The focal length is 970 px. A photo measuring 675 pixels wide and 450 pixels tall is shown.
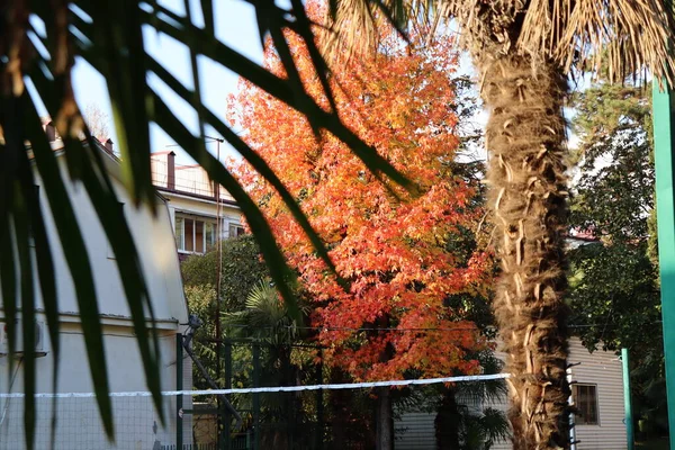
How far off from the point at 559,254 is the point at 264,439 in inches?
483

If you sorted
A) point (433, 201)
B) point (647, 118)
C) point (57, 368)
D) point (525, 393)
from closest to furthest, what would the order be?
point (57, 368) → point (525, 393) → point (433, 201) → point (647, 118)

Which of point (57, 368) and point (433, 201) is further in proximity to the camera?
point (433, 201)

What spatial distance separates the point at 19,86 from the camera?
23.8 inches

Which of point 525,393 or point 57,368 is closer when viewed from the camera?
point 57,368

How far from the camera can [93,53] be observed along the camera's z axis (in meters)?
0.66

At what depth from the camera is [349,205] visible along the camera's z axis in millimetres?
16516

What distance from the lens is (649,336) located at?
20.7 meters

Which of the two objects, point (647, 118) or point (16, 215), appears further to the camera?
point (647, 118)

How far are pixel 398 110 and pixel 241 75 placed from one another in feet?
51.9

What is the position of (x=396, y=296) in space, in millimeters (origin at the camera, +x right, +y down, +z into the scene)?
(1037, 1255, 17047)

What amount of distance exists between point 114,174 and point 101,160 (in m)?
0.20

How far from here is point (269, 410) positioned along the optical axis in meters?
18.8

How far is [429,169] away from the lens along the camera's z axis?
16.7 metres

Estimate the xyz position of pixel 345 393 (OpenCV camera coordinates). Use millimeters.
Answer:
(174, 3466, 20000)

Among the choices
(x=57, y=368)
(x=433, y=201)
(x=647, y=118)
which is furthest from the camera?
(x=647, y=118)

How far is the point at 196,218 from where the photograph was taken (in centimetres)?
3934

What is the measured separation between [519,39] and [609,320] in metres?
15.2

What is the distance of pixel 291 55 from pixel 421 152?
15.9 meters

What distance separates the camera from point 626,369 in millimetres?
12250

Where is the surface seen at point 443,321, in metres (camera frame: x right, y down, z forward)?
(1.91, 1.73, 17.45)

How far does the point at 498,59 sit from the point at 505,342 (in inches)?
82.7

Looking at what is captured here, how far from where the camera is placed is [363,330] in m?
17.6
